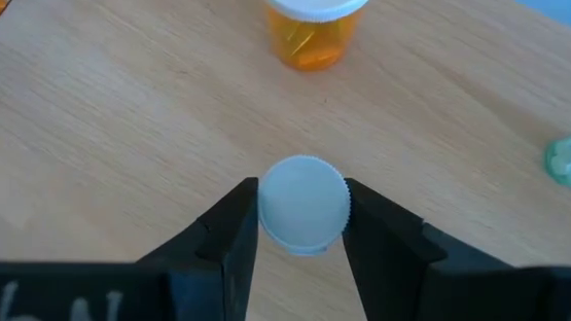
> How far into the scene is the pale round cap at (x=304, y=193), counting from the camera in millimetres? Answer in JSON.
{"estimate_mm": 95}
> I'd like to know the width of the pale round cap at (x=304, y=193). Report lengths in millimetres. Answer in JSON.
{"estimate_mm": 26}
